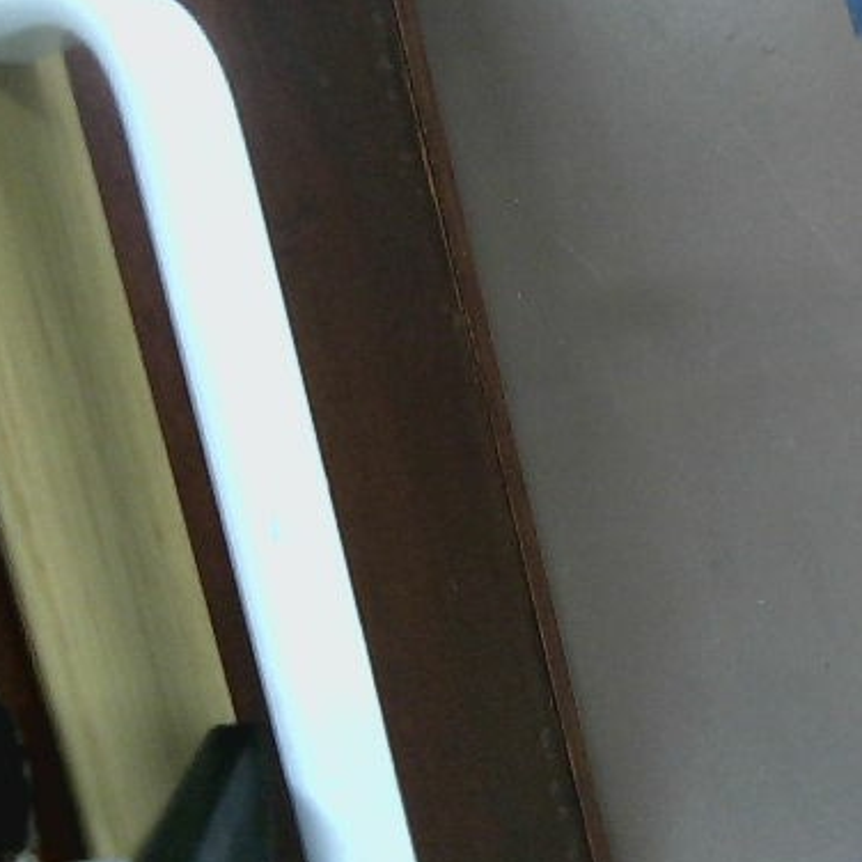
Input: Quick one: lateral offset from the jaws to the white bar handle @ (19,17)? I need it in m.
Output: Probably 0.07m to the left.
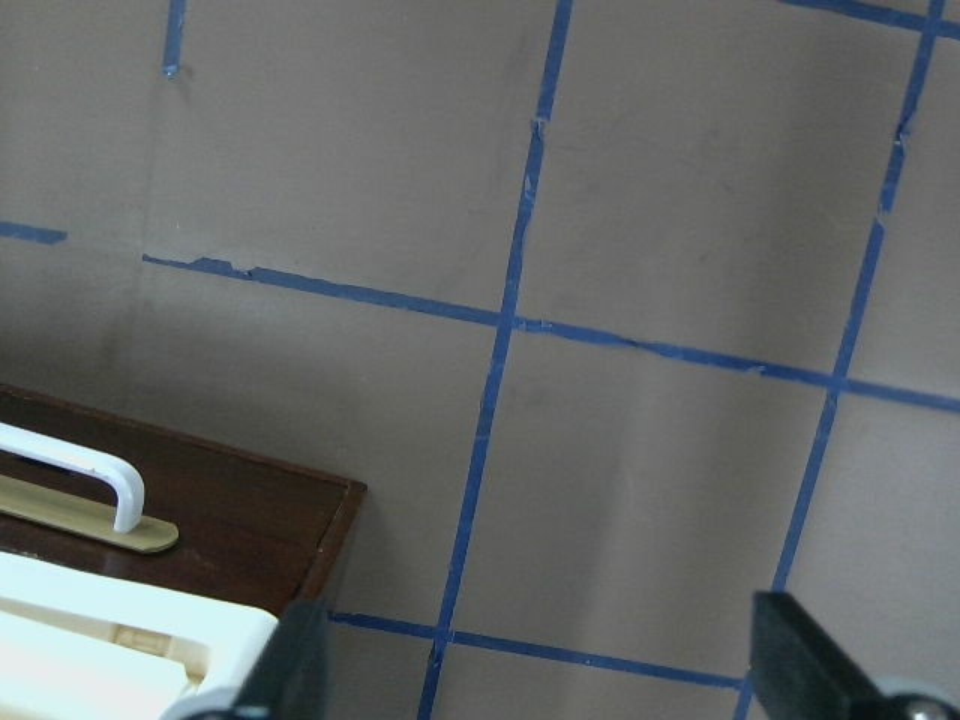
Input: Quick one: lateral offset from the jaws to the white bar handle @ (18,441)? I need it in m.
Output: Probably 0.23m to the left.
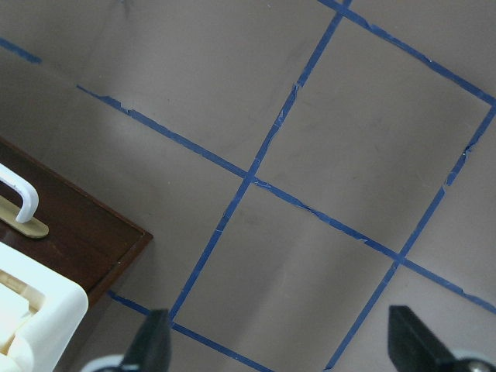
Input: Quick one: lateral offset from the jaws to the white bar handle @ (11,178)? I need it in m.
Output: Probably 0.22m to the left.
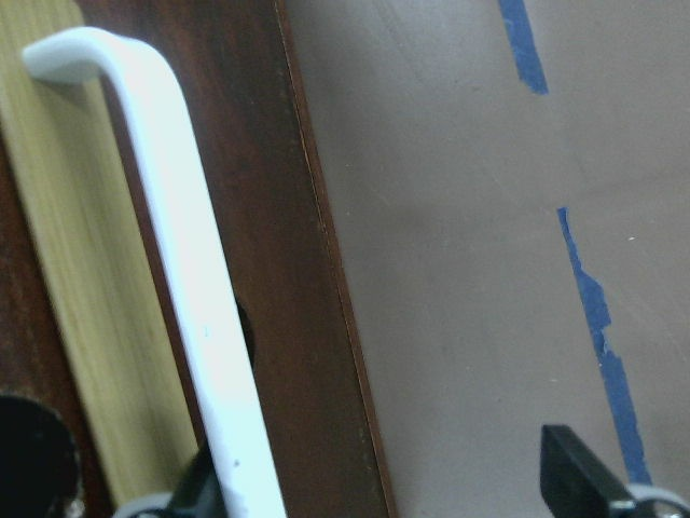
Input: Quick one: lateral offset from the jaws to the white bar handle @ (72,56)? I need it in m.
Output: Probably 0.08m to the left.
